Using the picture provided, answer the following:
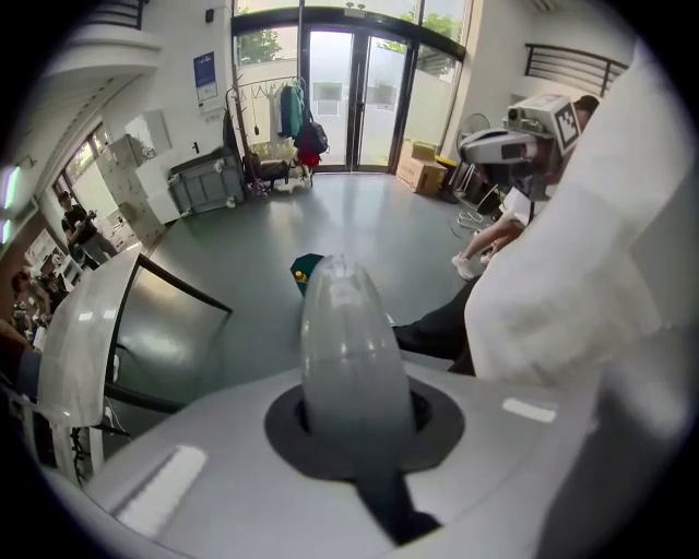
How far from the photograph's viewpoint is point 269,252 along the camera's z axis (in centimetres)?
130.8

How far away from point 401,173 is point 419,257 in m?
1.952

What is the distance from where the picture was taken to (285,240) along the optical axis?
4.623 feet

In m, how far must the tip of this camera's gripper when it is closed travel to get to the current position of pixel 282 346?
0.918

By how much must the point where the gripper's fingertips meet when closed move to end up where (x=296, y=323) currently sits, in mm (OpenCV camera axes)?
(-349, 218, 843)

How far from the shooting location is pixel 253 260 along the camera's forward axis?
1244 mm

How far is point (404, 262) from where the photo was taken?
1.346 metres

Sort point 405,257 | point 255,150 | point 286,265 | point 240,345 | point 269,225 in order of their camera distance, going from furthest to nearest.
point 255,150
point 269,225
point 405,257
point 286,265
point 240,345

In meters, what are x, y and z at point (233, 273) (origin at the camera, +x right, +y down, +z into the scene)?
(-0.949, -0.044, 1.144)

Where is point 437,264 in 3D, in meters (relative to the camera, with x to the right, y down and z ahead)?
(0.745, -0.126, 1.361)

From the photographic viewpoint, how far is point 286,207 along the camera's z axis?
1.774 metres

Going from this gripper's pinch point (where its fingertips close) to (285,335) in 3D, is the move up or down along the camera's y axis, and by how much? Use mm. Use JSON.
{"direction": "down", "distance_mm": 280}

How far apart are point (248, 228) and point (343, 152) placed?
1.986 meters

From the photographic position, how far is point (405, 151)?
221.9 centimetres

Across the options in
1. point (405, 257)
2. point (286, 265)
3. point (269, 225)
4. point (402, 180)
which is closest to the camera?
point (286, 265)

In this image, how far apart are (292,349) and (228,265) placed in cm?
92.4

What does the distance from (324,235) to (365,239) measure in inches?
14.80

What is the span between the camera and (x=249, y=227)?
152.2cm

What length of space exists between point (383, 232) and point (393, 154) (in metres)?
1.944

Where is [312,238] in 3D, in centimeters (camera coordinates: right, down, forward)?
(-36.2, -36.7, 144.8)

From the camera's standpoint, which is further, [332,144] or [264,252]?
[332,144]

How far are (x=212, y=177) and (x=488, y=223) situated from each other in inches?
152.68

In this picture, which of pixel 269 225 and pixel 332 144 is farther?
pixel 332 144

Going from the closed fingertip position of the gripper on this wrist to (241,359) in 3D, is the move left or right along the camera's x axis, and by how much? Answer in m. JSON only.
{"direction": "left", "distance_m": 0.639}

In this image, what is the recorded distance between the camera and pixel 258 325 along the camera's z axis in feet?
3.010

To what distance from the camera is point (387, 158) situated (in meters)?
2.522

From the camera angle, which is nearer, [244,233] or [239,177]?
[244,233]
